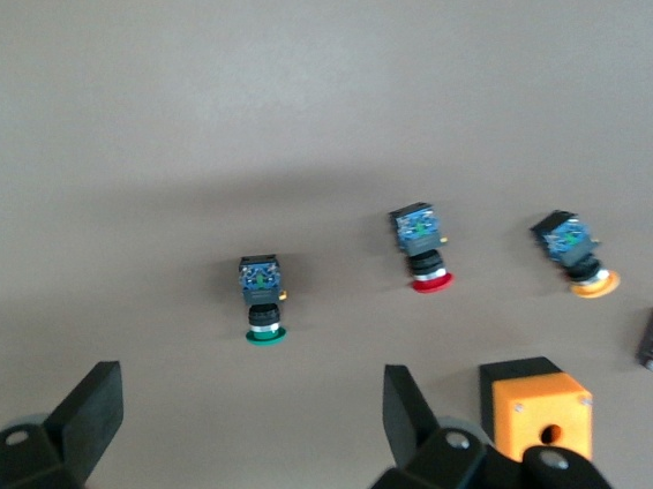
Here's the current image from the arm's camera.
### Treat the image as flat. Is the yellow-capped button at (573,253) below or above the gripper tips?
above

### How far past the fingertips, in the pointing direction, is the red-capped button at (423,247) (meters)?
0.230

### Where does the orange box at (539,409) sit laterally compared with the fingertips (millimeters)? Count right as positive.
238

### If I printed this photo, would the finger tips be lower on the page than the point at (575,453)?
no

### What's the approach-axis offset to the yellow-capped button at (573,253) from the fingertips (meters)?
0.239

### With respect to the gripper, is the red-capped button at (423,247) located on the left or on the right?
right

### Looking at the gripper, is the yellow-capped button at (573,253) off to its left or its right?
right

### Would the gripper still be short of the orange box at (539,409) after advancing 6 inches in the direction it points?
yes

